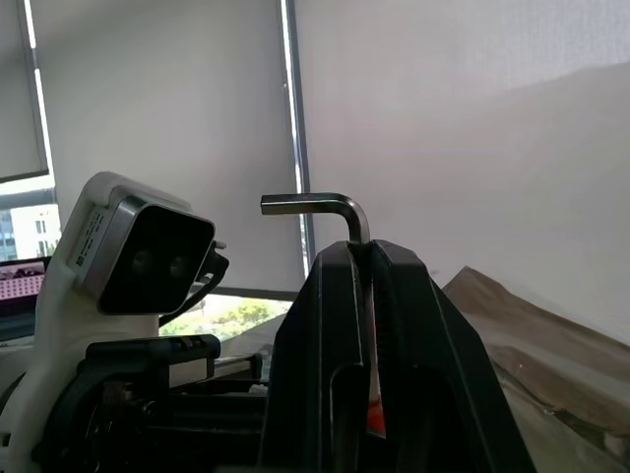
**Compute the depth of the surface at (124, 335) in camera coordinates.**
~137 mm.

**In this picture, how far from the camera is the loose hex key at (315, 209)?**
~103 mm.

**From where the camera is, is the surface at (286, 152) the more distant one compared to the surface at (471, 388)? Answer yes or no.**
Yes.

